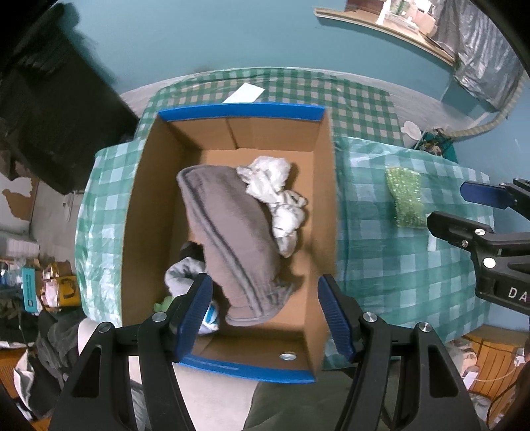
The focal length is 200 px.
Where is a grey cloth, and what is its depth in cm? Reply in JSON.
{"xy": [227, 220], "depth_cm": 22.7}
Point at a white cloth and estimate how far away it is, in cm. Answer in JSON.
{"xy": [265, 175], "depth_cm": 26.4}
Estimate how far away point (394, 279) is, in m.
0.266
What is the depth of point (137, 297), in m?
0.207
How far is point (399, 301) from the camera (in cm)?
25.8
